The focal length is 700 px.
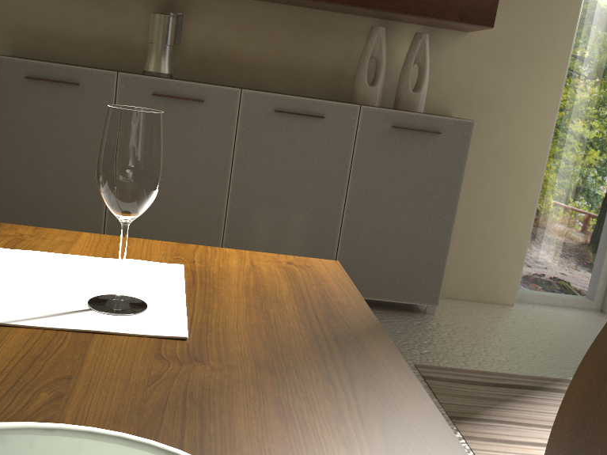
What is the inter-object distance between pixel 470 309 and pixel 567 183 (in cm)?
94

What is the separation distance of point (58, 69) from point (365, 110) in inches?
57.2

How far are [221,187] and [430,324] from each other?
4.10ft

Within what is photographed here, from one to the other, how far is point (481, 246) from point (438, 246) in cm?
50

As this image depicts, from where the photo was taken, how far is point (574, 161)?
4.10 m

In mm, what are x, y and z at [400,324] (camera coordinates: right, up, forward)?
(478, -476, 3478)

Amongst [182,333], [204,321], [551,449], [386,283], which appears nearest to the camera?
[182,333]

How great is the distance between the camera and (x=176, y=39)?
131 inches

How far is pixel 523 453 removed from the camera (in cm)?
233

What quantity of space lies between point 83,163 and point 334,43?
55.8 inches

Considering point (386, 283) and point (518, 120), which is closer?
point (386, 283)

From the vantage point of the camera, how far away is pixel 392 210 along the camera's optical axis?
3546 millimetres

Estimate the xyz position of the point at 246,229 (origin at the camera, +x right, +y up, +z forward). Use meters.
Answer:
(-0.28, -0.01, 3.47)

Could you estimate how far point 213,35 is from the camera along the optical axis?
3.58 metres

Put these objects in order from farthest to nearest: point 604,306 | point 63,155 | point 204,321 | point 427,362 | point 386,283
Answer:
point 604,306
point 386,283
point 63,155
point 427,362
point 204,321

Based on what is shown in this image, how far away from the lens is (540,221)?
415 centimetres

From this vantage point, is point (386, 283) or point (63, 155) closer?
point (63, 155)

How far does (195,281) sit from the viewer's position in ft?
3.19

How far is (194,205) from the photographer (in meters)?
3.41

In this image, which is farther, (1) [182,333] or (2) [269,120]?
(2) [269,120]

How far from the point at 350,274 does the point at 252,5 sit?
1.46m

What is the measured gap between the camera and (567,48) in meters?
3.83

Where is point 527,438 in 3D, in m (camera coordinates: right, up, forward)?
(0.77, -0.73, 2.44)
